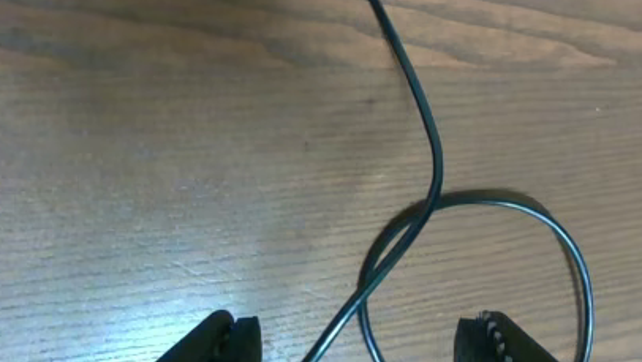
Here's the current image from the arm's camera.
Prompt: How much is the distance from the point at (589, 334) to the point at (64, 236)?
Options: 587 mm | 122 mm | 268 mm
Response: 268 mm

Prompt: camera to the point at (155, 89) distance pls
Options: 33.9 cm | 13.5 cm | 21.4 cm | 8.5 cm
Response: 21.4 cm

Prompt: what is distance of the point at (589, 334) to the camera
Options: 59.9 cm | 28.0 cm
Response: 28.0 cm

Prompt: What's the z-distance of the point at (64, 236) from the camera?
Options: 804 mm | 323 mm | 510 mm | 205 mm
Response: 205 mm

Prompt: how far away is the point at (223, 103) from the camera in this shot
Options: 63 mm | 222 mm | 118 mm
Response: 222 mm

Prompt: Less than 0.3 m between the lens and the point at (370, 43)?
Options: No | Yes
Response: Yes

